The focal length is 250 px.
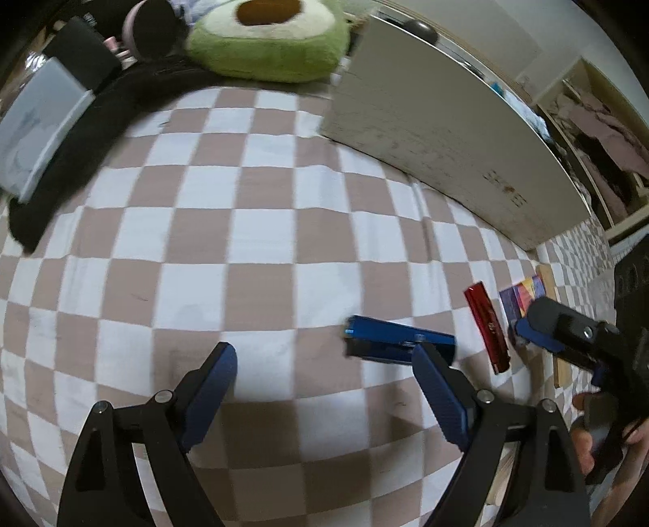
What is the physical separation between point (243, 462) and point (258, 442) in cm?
1.7

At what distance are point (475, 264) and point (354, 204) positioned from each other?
0.139 meters

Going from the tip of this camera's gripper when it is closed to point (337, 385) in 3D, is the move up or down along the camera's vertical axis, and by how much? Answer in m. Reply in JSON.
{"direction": "down", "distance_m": 0.032}

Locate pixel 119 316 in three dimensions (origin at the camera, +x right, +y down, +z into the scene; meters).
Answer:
(-0.129, 0.025, 0.118)

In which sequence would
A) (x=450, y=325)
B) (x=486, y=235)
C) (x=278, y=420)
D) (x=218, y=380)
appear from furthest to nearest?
(x=486, y=235)
(x=450, y=325)
(x=278, y=420)
(x=218, y=380)

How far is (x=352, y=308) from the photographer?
16.4 centimetres

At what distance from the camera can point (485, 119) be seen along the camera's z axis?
0.146 meters

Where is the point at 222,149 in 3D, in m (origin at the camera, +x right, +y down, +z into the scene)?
(-0.084, -0.108, 0.179)

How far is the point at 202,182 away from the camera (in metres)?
0.165

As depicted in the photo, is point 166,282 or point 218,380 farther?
point 166,282

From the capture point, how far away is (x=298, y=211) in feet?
0.583

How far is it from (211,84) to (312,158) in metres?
0.176

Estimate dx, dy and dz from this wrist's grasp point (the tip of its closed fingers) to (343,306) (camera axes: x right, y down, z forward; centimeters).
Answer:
(1.4, -1.6, 3.2)

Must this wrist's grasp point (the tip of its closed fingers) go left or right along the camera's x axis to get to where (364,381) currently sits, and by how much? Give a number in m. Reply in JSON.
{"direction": "right", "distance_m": 0.028}

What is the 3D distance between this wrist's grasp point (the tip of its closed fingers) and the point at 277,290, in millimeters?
45

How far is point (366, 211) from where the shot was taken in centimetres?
19.5

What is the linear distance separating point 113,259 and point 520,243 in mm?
452

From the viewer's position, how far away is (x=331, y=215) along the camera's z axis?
7.25 inches

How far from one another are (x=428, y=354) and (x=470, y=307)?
133 mm

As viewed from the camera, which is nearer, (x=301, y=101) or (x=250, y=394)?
(x=250, y=394)

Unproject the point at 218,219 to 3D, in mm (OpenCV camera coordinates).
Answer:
(-72, -40, 159)

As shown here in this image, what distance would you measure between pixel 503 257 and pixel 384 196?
178mm

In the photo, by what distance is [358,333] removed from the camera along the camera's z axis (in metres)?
0.141

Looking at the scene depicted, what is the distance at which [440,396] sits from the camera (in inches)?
3.10

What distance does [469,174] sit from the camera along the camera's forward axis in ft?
0.685

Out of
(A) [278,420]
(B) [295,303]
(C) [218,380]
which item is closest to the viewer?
(C) [218,380]
